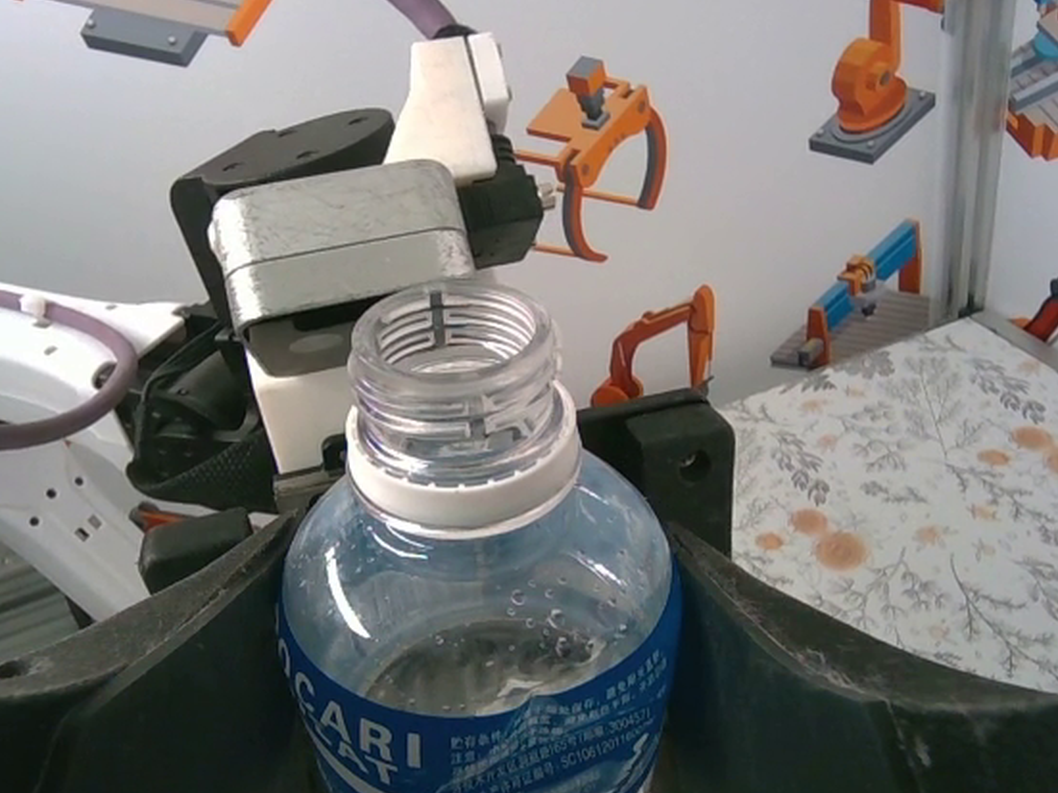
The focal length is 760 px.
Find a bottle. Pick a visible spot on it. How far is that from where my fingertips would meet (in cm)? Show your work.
Where the fingertips would meet: at (484, 536), depth ≈ 14.9 cm
Bottle: at (479, 613), depth ≈ 10.0 cm
Ahead = object depth - fingertip depth = 10.0 - 14.9 = -4.9 cm
Right of the fingertips ≈ 0.0 cm
Down from the fingertips ≈ 0.4 cm
Total distance = √(ahead² + right² + down²) = √((-4.9)² + 0.0² + 0.4²) = 4.9 cm
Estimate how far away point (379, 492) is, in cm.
9.8
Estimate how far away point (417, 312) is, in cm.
10.1
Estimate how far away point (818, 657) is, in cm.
8.1
